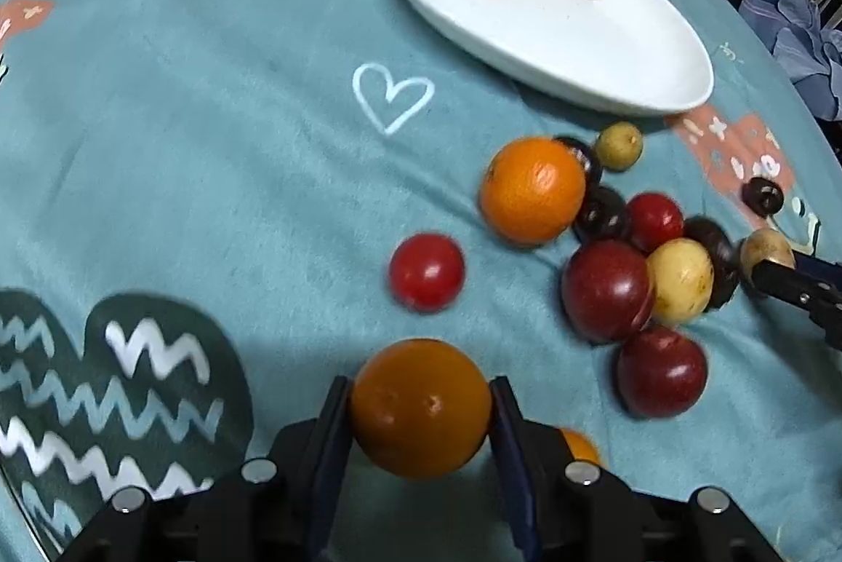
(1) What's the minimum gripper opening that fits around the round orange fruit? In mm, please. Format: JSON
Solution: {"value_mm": 34}
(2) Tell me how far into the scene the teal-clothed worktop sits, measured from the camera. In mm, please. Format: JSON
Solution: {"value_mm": 191}
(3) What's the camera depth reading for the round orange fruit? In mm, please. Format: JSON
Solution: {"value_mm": 99}
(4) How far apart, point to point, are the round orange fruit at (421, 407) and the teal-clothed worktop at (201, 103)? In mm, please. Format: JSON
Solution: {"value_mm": 181}
